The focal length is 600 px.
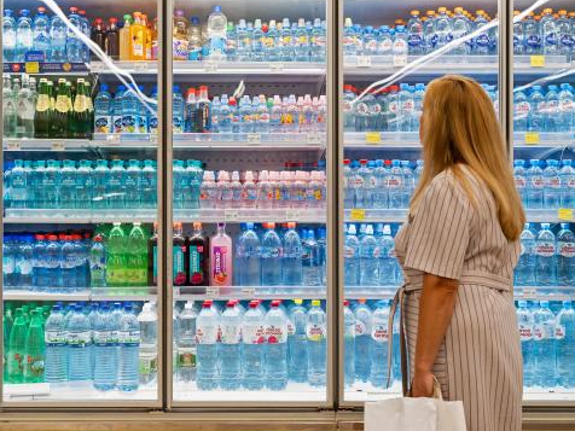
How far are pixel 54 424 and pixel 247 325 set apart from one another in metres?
1.03

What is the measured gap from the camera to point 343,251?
2.81 meters

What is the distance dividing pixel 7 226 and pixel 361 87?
209 centimetres

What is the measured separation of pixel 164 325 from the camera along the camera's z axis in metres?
2.77

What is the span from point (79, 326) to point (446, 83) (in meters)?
2.17

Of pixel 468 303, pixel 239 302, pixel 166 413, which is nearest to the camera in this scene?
pixel 468 303

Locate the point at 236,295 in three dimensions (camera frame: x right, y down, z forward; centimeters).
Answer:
(-25, 38, 288)

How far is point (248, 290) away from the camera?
2880mm

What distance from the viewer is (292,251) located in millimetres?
3222

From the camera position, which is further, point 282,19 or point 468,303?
point 282,19

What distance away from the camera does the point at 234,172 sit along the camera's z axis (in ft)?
10.2

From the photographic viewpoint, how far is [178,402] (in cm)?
279

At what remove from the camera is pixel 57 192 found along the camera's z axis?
10.1 feet

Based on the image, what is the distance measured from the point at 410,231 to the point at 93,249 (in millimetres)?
1767

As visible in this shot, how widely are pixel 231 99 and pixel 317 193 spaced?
669mm

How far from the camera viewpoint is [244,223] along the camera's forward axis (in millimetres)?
3303

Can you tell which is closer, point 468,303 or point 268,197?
point 468,303

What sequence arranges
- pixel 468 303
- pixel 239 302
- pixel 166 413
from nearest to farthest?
pixel 468 303 → pixel 166 413 → pixel 239 302

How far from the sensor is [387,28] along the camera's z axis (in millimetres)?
3132

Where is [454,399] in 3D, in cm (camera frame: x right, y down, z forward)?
(54, 59, 198)

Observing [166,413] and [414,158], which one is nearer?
[166,413]

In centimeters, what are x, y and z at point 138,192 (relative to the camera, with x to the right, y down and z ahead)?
(-77, -12, 308)

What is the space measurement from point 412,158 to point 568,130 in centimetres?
78
